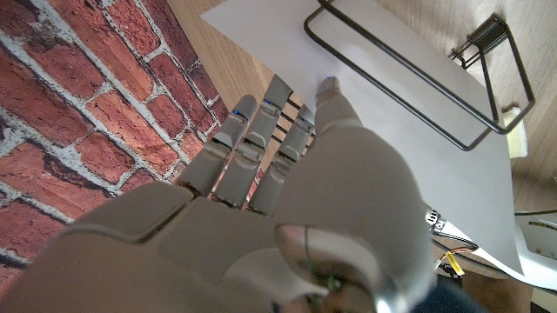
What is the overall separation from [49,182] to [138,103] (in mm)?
180

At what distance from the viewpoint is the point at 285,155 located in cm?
12.8

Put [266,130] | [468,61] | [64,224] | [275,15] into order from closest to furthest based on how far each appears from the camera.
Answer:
[266,130] → [275,15] → [468,61] → [64,224]

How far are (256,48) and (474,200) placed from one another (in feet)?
0.656

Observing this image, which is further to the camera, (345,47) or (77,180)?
(77,180)

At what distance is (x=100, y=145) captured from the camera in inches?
13.49

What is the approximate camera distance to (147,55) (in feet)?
1.304

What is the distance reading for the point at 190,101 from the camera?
0.477 metres

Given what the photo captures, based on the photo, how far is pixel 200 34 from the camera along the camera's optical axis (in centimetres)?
43.6

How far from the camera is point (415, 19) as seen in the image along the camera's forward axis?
0.267 metres

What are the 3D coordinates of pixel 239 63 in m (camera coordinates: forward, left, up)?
(0.449, 0.083, 0.210)

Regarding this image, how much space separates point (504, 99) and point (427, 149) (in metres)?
0.251

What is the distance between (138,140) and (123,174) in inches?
2.66

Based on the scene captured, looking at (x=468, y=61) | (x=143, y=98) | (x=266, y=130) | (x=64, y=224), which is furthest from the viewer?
(x=143, y=98)

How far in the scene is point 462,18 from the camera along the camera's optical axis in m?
0.246

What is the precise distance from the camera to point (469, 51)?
25.7 cm

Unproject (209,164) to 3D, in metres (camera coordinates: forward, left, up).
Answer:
(0.099, 0.034, -0.002)

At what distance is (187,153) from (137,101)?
143 mm

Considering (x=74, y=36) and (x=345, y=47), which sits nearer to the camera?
(x=345, y=47)

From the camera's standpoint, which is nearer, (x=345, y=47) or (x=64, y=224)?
(x=345, y=47)

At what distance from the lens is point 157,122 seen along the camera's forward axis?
419mm

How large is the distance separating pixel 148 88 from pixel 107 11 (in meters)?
0.125

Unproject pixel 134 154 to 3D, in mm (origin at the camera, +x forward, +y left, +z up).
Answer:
(387, 283, 13)
